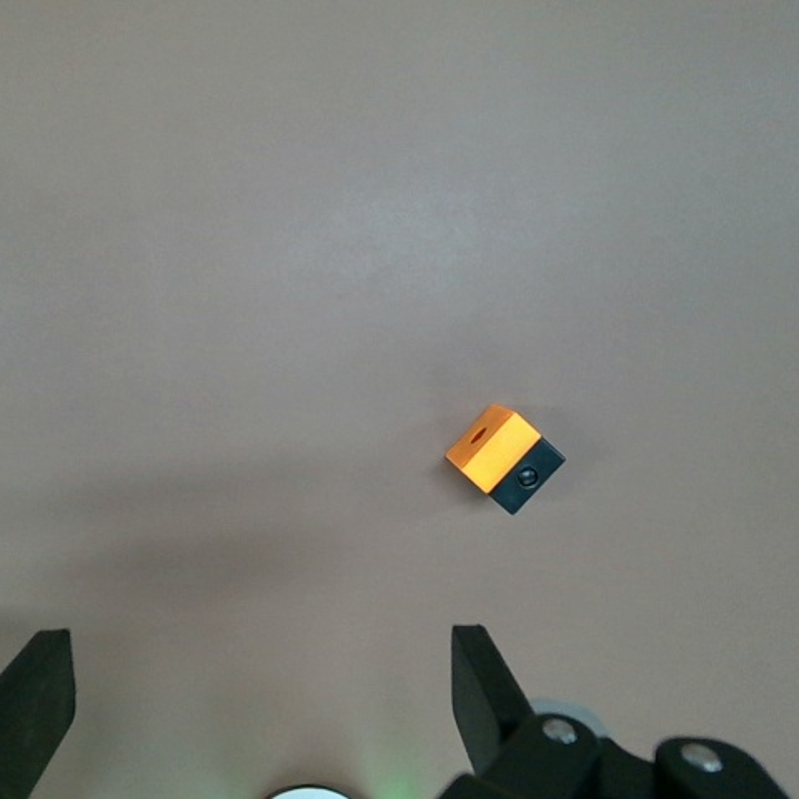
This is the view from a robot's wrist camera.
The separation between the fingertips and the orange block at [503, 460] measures 0.446 m.
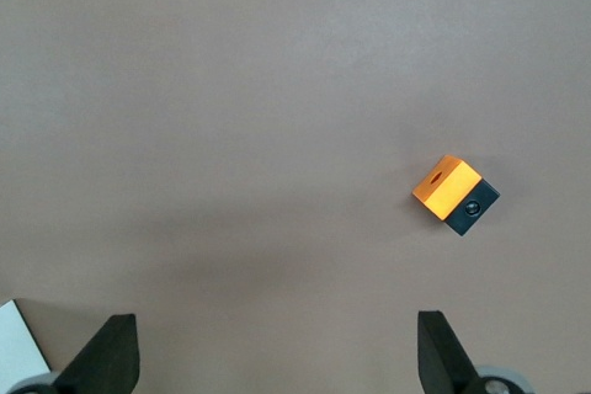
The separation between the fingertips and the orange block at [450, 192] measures 0.448 m.
